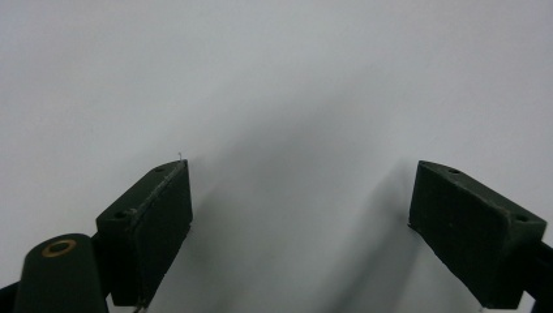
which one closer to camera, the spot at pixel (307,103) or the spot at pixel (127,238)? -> spot at pixel (127,238)
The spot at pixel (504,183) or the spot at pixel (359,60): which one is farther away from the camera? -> spot at pixel (359,60)
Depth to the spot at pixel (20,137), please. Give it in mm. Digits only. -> 128
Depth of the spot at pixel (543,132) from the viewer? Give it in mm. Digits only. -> 121
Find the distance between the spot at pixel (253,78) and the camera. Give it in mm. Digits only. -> 137
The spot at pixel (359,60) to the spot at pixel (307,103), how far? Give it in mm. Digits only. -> 36
